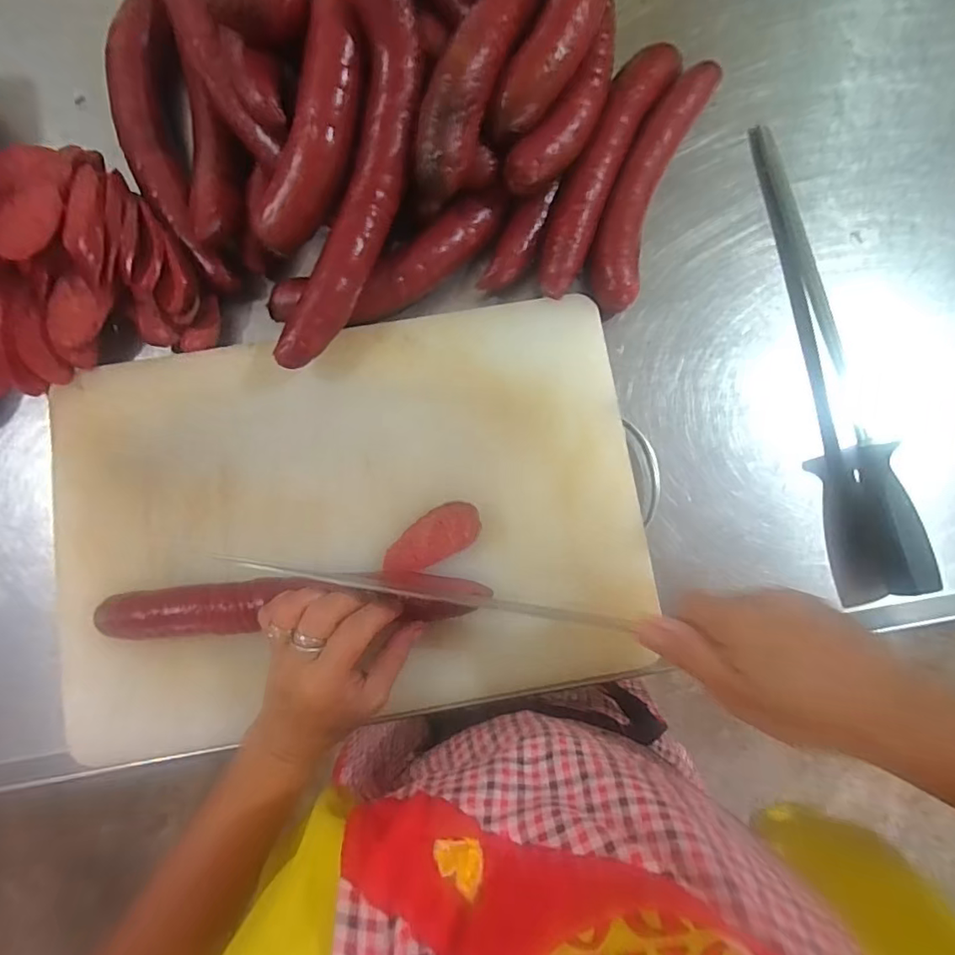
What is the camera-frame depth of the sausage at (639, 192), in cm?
43.8
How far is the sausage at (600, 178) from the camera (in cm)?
42.0
